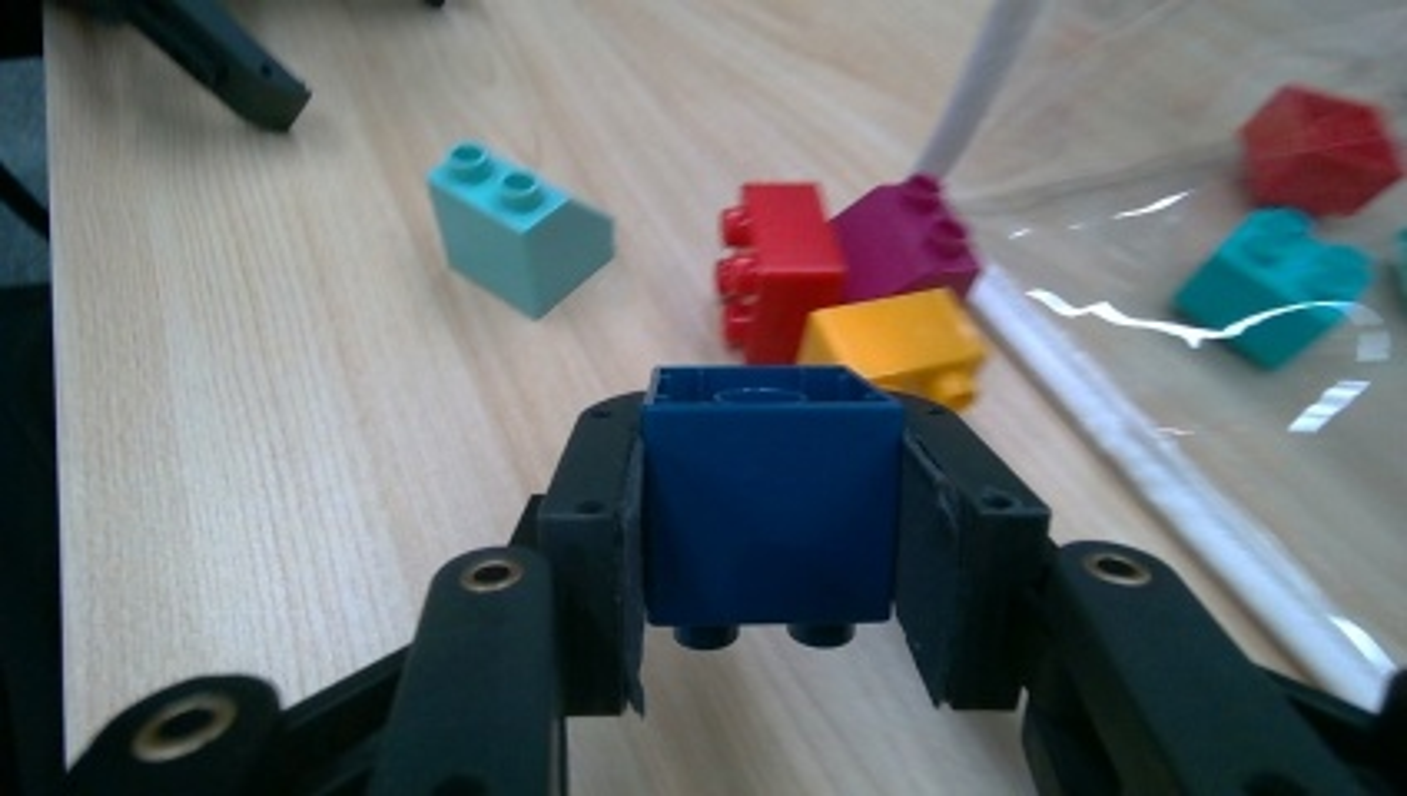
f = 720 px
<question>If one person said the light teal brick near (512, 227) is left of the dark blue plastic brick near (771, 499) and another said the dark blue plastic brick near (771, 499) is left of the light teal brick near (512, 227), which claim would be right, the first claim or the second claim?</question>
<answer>The first claim</answer>
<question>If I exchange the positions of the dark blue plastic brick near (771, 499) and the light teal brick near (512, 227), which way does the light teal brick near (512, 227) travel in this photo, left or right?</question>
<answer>Right</answer>
